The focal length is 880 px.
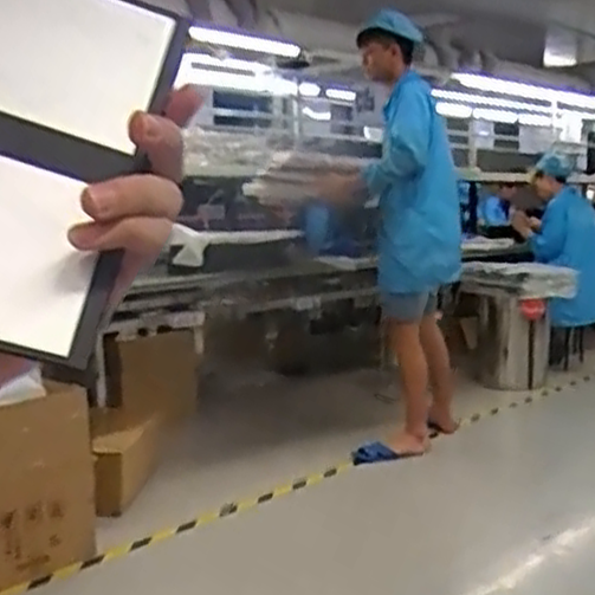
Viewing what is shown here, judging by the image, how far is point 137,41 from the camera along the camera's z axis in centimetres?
39.3

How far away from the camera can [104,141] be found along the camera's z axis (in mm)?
367

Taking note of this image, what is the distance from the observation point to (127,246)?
1.118ft

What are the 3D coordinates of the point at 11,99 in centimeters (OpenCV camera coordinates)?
(-11.5, -8.0, 36.0)

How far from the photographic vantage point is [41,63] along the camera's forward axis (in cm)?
37.3

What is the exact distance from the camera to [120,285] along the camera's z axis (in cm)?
35.5

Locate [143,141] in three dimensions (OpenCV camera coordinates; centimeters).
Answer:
(-5.9, -6.0, 34.3)

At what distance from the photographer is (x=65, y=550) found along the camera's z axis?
2.719 m

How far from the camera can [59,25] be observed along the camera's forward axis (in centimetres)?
39.0

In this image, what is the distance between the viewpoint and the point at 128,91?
381 mm

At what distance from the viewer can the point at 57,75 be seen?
0.373 meters
